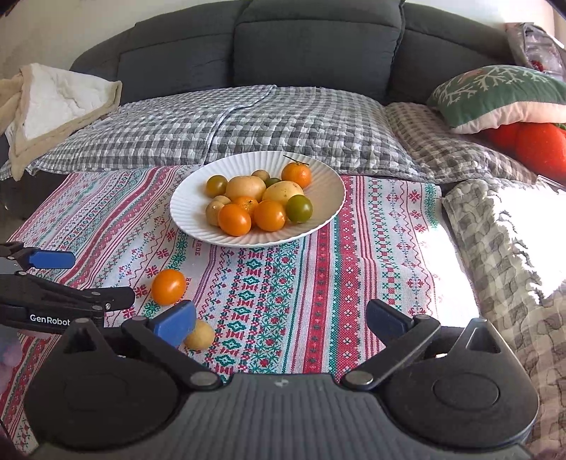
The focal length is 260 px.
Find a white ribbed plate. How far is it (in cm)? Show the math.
Location: (325, 192)
Opposite edges: (169, 207), (344, 191)
Apparent span = sqrt((344 - 169)**2 + (207 - 191)**2) = 176 px
Physical span ~ 20.8 cm
Distance = focal length * physical span / apparent span = 260 * 20.8 / 176 = 30.7 cm
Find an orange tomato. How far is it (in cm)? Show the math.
Location: (234, 221)
Opposite edges: (221, 208), (246, 233)
Apparent span = sqrt((246 - 221)**2 + (233 - 208)**2) = 35 px
Physical span ~ 3.7 cm
Distance = focal length * physical span / apparent span = 260 * 3.7 / 35 = 27.5 cm
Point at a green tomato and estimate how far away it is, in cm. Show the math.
Location: (299, 206)
Opposite edges: (299, 194), (299, 223)
Apparent span = 223 - 194 = 29 px
Physical span ~ 3.0 cm
Distance = focal length * physical span / apparent span = 260 * 3.0 / 29 = 26.9 cm
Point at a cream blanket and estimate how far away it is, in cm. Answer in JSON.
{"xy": [81, 98], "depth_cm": 83.8}
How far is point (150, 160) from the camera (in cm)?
45.4
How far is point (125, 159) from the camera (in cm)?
46.5
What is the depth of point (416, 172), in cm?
35.0
